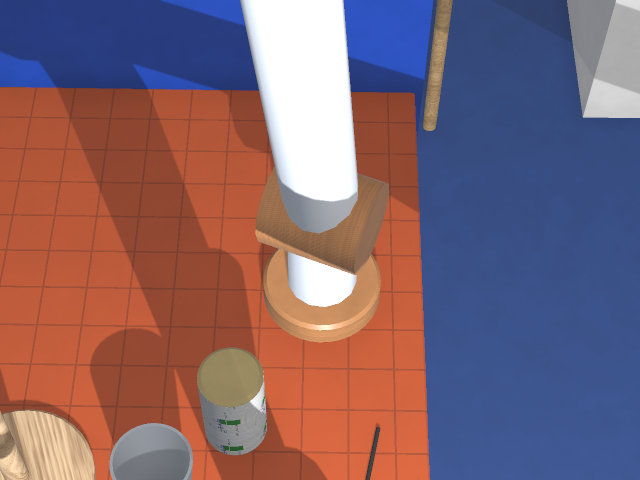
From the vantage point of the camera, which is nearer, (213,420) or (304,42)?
(304,42)

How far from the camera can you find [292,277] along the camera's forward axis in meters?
1.352

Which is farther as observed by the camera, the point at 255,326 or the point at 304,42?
the point at 255,326

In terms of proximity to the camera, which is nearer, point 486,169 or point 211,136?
point 211,136

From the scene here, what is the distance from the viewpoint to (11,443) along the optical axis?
1.199 metres

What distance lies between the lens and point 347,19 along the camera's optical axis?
1.477m

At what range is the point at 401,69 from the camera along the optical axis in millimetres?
1549

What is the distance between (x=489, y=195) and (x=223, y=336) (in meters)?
1.213

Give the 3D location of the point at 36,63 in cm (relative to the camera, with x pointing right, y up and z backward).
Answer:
(-35.5, 22.1, -154.9)

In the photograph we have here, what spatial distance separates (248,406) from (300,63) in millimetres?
404

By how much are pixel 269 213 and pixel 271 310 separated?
17.0 cm

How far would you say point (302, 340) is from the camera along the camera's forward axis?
54.42 inches

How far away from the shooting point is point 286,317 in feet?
4.465

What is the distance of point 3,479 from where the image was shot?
4.176 ft

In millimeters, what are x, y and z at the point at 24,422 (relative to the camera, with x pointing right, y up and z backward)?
(-312, -193, -1309)

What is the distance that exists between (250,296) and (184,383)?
131mm

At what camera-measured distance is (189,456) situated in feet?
3.894
